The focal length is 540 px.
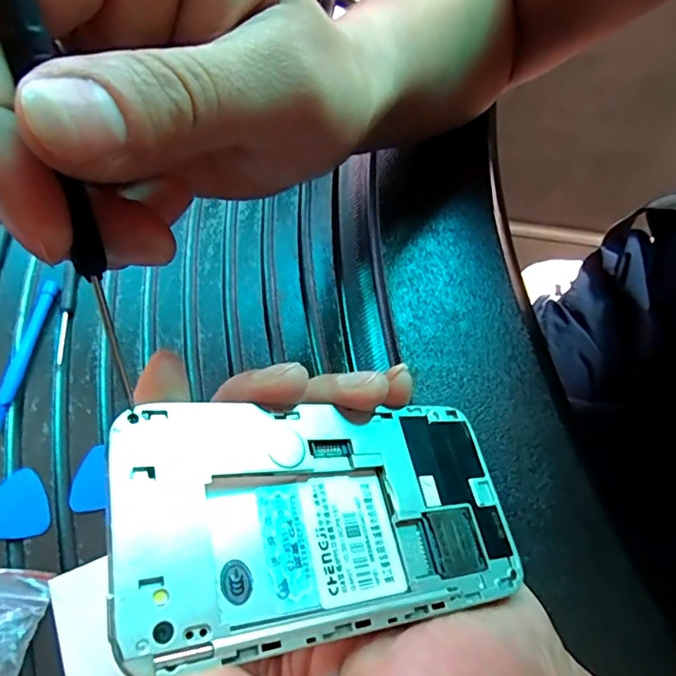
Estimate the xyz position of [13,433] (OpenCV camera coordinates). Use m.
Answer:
(-0.153, 0.045, 0.253)

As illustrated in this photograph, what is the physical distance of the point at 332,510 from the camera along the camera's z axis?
14.9 cm

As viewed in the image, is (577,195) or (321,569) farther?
(577,195)

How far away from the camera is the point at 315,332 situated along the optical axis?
0.933 feet

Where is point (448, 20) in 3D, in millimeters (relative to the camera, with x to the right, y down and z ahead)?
(50, -142, 249)

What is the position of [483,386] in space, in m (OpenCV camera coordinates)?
(0.073, 0.024, 0.272)

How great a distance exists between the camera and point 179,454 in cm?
13.1

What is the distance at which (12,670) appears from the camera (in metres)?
0.203

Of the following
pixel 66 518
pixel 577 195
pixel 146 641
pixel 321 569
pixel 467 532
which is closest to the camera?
pixel 146 641

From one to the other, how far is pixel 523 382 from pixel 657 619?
0.371 ft

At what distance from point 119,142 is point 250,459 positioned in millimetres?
81

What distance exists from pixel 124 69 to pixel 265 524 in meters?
0.105

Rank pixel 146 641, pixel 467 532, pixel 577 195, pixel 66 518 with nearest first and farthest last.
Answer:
pixel 146 641, pixel 467 532, pixel 66 518, pixel 577 195

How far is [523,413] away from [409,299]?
0.083 m

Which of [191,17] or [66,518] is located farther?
[66,518]

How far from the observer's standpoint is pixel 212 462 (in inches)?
5.33

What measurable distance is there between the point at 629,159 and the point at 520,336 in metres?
0.987

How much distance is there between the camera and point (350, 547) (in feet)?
0.477

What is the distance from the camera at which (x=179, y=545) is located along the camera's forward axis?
0.121 metres

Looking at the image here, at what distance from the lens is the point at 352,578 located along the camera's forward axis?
0.460ft

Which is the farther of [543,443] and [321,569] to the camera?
[543,443]

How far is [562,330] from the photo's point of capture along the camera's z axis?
0.413 meters
